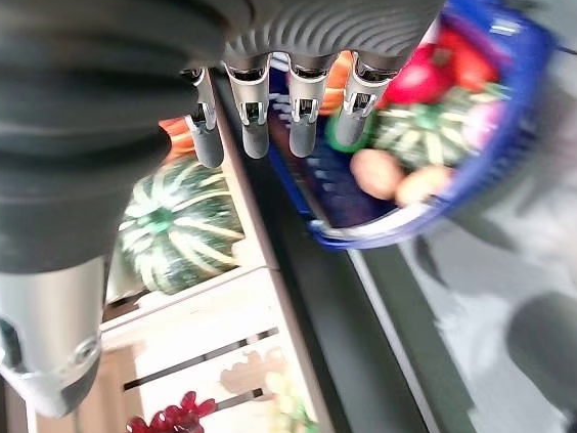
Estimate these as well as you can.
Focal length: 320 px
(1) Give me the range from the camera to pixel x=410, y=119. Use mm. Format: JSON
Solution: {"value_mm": 552}
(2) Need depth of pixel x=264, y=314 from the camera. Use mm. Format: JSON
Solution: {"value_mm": 555}
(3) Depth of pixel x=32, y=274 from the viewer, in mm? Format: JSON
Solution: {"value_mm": 63}
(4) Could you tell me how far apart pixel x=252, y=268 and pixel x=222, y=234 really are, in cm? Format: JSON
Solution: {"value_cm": 7}
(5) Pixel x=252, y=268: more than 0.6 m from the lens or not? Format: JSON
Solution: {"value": false}
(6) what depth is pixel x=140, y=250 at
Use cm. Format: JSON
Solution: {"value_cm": 50}
